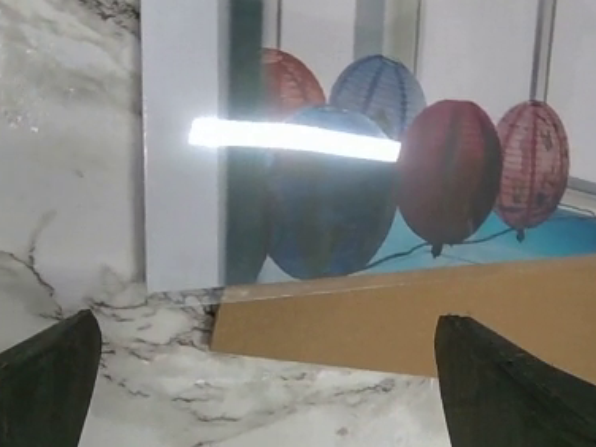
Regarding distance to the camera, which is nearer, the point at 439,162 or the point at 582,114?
the point at 439,162

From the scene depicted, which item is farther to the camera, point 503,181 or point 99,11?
point 503,181

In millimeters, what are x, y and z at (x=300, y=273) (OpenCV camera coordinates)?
(1, 20, 246)

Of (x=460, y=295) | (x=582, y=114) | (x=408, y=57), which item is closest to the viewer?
(x=408, y=57)

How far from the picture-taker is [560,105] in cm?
29.9

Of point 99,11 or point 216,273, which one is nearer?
point 99,11

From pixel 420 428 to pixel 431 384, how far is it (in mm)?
22

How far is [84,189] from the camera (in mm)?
208

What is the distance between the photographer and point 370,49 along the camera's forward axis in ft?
0.824

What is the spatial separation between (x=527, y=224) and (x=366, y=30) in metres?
0.123

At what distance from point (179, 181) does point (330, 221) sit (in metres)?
0.064

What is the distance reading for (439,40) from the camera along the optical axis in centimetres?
26.5

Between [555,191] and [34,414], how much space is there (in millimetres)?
266

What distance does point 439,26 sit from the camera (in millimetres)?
264

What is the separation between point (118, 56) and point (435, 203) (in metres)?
0.145

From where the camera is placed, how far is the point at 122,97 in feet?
0.690

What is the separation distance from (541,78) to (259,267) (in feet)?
0.531

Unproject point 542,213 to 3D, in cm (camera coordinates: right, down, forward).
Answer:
(11.9, -0.5, 30.3)

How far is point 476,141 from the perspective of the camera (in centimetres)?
28.0

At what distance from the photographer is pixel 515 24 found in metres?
0.281

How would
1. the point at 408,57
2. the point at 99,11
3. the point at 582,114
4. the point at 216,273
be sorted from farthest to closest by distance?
the point at 582,114
the point at 408,57
the point at 216,273
the point at 99,11

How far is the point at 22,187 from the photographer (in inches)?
7.84

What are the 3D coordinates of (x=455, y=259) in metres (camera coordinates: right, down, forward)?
(0.072, 0.016, 0.282)
